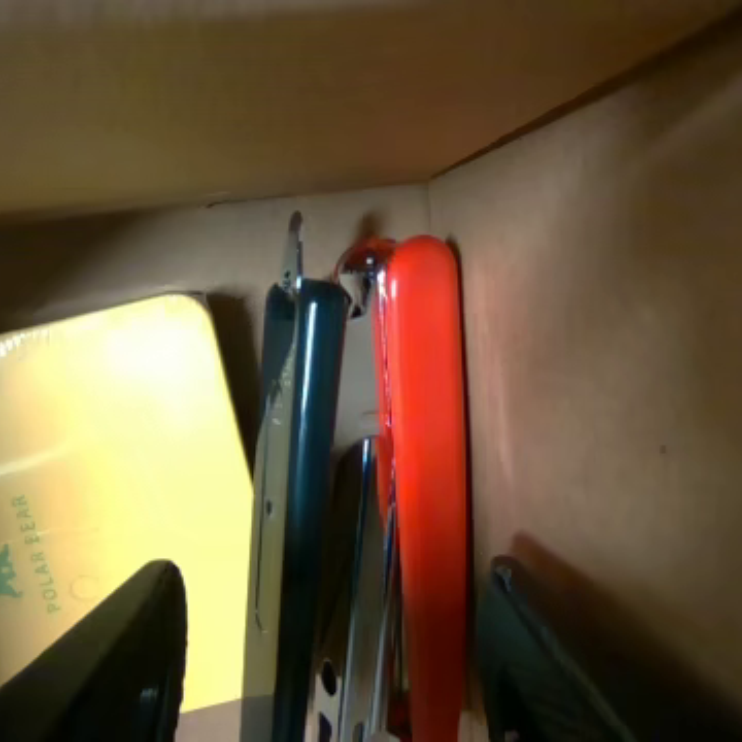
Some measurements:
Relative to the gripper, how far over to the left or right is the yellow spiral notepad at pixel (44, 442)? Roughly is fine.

left 0.05 meters

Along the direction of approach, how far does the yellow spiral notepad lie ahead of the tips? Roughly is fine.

0.03 meters

